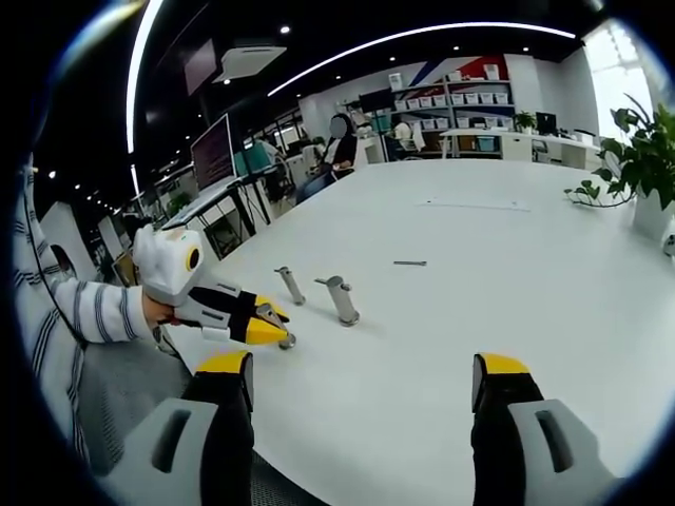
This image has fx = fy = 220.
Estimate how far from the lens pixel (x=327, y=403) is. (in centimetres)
About 18.6cm.
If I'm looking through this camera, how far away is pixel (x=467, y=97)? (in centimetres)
About 344.8cm.
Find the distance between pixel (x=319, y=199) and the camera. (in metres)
About 0.785m.
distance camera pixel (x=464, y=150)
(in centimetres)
About 413.9cm.
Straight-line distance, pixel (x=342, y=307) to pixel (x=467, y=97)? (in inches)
About 213.7in.
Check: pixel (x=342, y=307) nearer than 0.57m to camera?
Yes.
